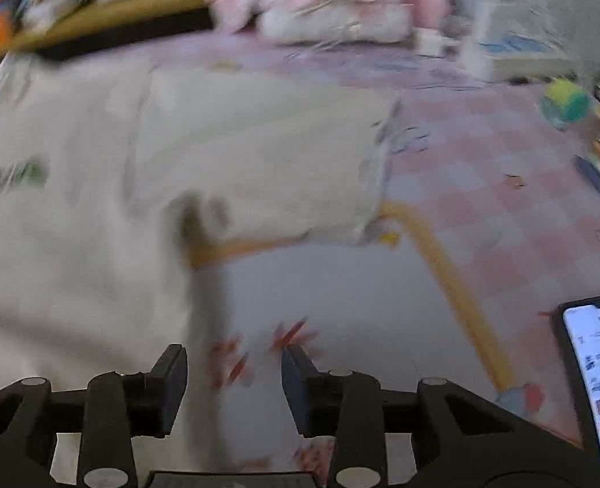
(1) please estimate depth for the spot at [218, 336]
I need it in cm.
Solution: 20.9 cm.
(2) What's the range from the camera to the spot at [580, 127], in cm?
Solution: 34.8 cm.
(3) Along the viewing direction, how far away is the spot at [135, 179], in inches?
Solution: 10.9 in.
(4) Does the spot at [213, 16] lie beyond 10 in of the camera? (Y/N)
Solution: Y.
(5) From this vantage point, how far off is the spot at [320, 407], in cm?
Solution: 9.1 cm.
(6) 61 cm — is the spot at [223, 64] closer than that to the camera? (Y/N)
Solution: Y.
